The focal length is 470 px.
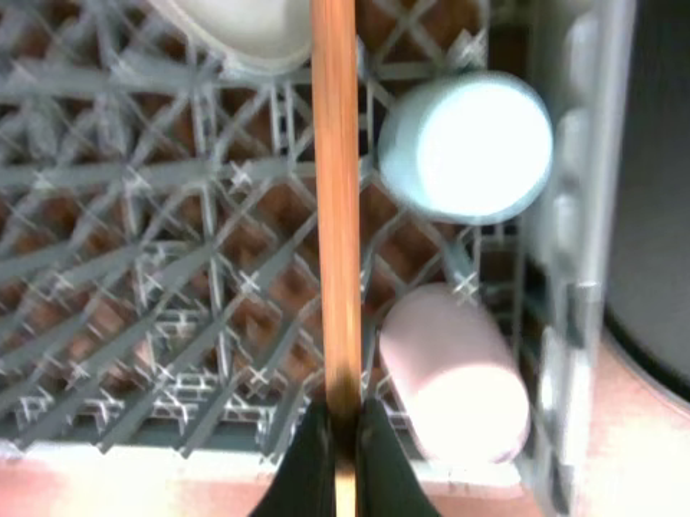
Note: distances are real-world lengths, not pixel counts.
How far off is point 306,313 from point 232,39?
0.626 feet

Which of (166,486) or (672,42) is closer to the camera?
(672,42)

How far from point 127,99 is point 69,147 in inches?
1.99

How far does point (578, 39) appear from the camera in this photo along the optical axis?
210 millimetres

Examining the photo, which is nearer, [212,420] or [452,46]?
[452,46]

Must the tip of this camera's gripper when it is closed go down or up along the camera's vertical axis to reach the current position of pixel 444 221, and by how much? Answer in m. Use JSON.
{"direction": "up", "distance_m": 0.057}

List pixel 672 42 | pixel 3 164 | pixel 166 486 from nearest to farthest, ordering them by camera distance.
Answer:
pixel 672 42 → pixel 3 164 → pixel 166 486

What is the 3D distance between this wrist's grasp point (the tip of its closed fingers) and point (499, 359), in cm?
15.3

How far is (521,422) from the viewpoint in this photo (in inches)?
8.87

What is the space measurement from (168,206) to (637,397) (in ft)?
1.146

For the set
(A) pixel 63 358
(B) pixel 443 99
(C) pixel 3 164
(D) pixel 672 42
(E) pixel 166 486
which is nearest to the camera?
(B) pixel 443 99

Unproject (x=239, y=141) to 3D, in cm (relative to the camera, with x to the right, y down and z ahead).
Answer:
(-6.8, -7.5, 30.1)

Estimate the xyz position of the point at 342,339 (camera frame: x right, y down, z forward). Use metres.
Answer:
(0.000, 0.015, 0.089)

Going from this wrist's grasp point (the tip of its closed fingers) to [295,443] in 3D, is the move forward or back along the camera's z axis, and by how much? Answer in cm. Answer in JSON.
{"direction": "back", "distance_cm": 2.2}

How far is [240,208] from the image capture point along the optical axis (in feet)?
1.011

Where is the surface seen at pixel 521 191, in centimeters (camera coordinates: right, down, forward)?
(7.5, -2.8, 19.8)

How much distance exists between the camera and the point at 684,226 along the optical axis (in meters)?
0.286

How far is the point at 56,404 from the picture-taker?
13.16 inches

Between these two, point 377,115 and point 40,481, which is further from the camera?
point 40,481

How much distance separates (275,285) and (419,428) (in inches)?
5.71

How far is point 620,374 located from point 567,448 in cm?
12.2

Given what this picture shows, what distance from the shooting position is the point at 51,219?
328 mm

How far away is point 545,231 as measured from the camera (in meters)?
0.246

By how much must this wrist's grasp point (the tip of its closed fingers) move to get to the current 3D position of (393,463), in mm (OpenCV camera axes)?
(7, -4, -28)

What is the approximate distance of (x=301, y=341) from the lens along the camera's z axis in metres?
0.327

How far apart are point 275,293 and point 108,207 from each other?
0.129 meters

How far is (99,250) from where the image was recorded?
13.08 inches
